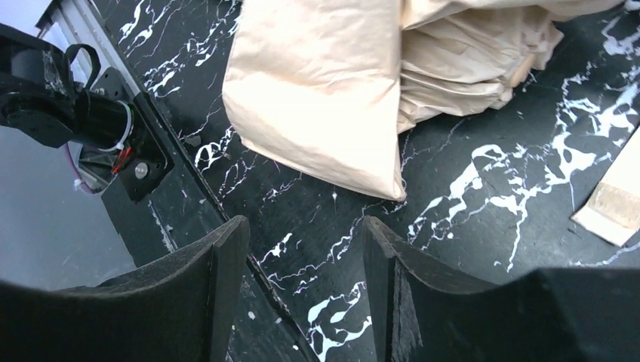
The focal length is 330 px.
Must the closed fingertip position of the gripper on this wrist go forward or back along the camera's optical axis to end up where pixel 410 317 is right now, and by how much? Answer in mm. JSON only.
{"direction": "back", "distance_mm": 79}

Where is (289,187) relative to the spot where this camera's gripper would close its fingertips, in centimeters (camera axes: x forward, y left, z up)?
(15.4, 2.1, 1.5)

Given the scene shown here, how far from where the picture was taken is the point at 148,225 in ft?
1.209

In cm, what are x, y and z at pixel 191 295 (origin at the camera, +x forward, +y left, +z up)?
(8.1, 3.2, -2.8)

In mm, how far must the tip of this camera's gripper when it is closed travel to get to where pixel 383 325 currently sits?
63

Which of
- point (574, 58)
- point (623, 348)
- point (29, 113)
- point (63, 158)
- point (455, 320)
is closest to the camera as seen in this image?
point (623, 348)

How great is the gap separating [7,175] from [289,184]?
51.6 centimetres

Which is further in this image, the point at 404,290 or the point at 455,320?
the point at 404,290

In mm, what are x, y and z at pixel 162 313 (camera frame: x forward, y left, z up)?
(66, 32, -26)

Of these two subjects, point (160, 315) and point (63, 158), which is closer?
point (160, 315)

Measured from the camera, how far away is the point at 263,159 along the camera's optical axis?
32.1cm

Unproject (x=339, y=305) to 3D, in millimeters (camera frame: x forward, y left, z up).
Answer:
(266, -15, -98)

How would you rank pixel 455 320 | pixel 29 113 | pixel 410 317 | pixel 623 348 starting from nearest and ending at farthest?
pixel 623 348 → pixel 455 320 → pixel 410 317 → pixel 29 113

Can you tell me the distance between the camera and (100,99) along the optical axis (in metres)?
0.362

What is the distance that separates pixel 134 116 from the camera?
39.5 cm

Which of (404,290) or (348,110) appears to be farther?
(348,110)

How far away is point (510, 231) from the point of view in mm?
227

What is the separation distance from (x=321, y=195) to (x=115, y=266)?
0.272 m

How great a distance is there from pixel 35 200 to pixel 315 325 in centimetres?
47.2

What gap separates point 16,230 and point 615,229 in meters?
0.697

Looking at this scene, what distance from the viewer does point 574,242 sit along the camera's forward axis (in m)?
0.211

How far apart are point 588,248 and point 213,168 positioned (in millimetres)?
322

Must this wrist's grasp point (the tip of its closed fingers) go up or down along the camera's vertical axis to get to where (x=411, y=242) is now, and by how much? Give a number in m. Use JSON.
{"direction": "down", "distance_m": 0.027}

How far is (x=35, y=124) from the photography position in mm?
303

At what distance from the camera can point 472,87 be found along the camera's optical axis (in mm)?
214

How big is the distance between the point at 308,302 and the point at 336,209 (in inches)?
3.27

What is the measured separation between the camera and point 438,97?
0.229 metres
